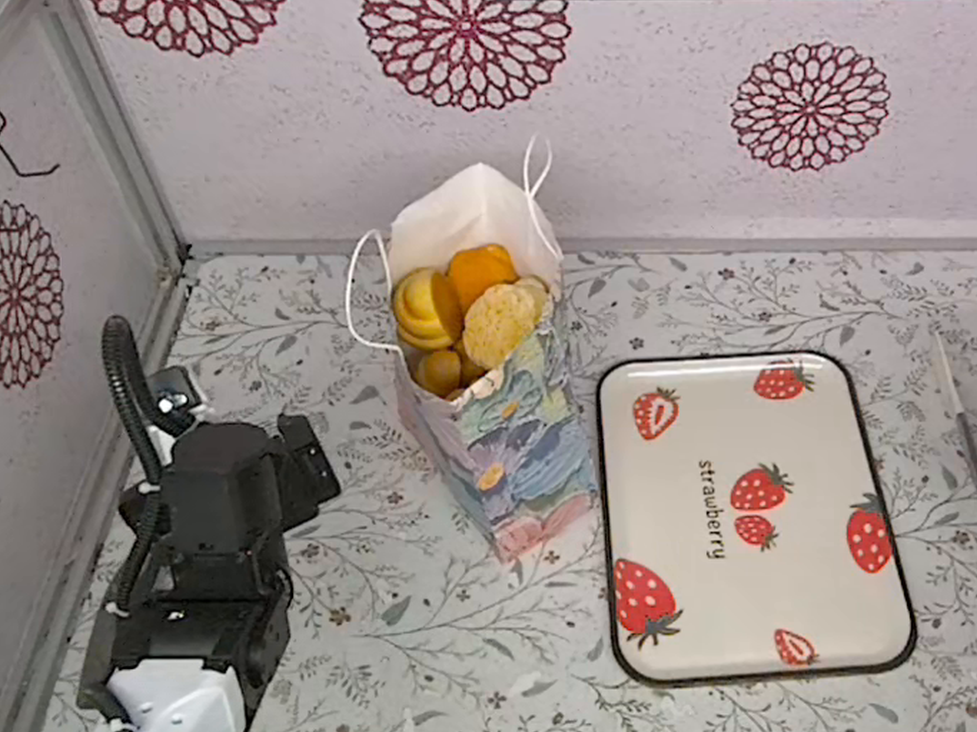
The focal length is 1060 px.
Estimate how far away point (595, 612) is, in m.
0.954
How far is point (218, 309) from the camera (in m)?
1.187
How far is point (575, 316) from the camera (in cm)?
117.6
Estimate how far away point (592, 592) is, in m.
0.968
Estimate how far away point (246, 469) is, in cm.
63.4
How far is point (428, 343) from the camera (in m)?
0.937
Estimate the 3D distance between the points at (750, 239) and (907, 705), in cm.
58.8
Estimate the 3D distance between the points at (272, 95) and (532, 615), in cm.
60.6
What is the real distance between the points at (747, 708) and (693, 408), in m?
0.316
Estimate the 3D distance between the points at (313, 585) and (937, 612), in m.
0.565
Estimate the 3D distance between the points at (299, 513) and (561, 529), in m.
0.283
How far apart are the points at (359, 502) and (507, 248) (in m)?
0.286
